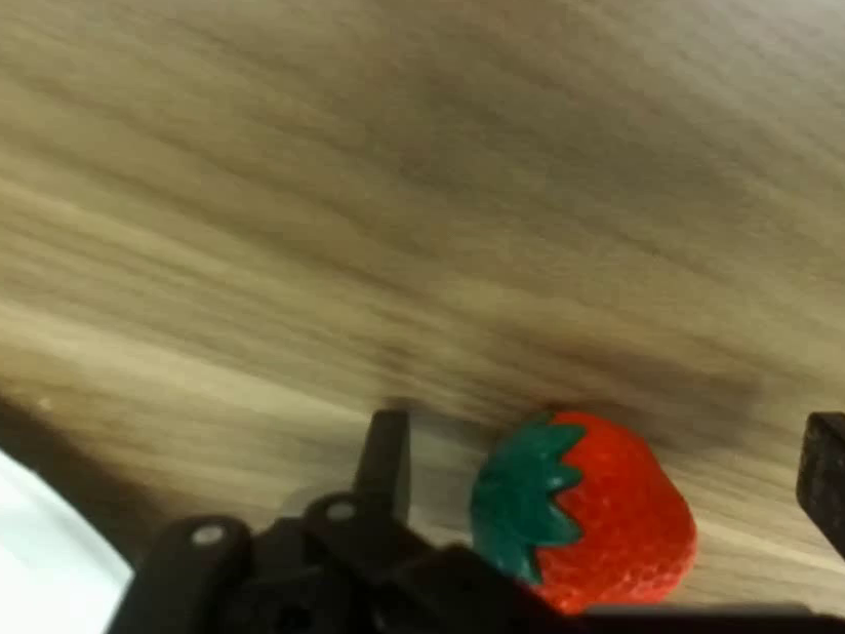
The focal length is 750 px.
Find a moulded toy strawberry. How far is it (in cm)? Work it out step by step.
Location: (584, 526)
Opposite edges: (494, 452), (680, 578)
Apparent span = sqrt((680 - 494)^2 + (578 - 452)^2) = 225 px
Real span ≈ 4.4 cm
Distance from the camera = focal length * real span / apparent span = 750 * 4.4 / 225 = 14.7 cm
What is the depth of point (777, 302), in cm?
16.4
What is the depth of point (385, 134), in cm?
13.9
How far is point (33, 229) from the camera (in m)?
0.14
